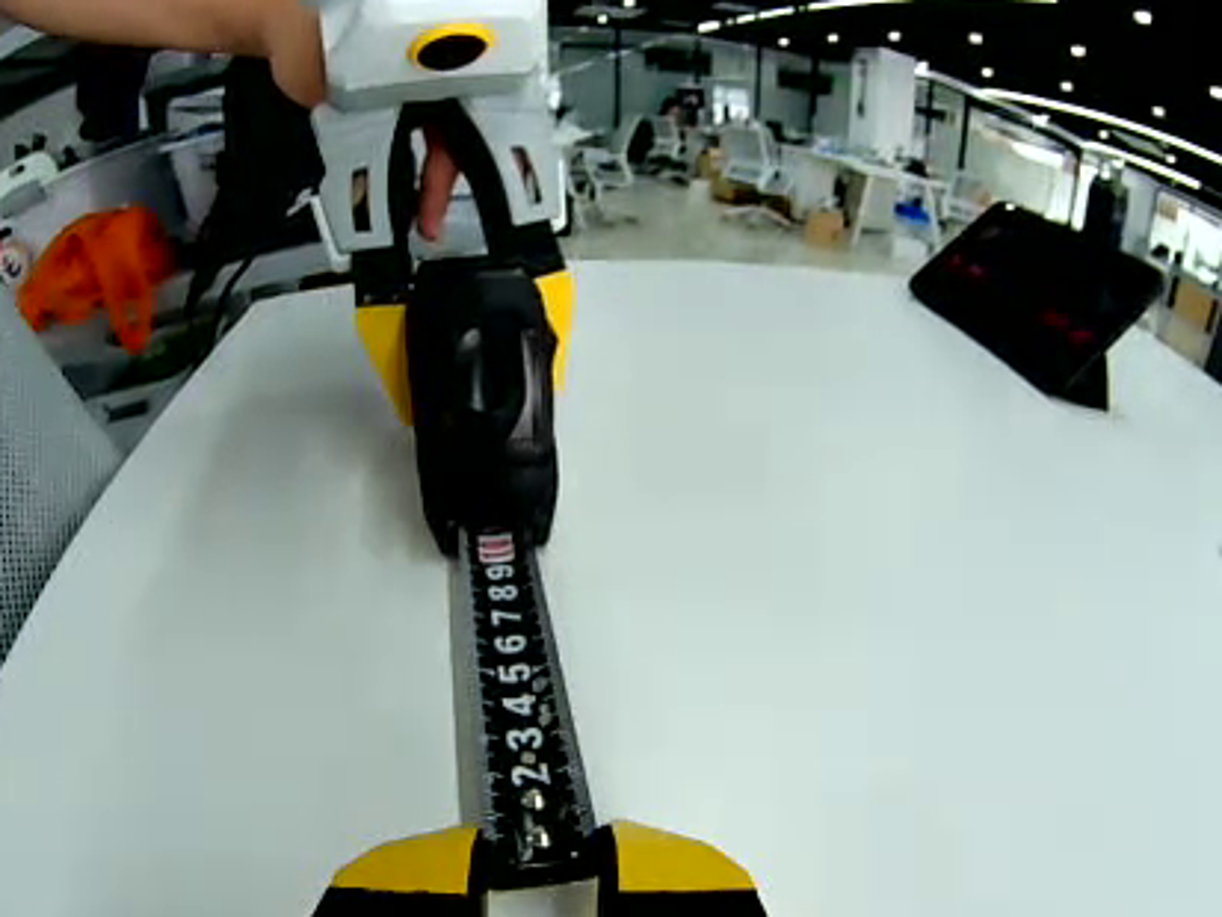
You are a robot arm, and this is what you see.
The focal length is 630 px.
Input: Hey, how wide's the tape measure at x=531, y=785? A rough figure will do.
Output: 2 centimeters
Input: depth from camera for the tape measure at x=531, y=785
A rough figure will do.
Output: 12 centimeters
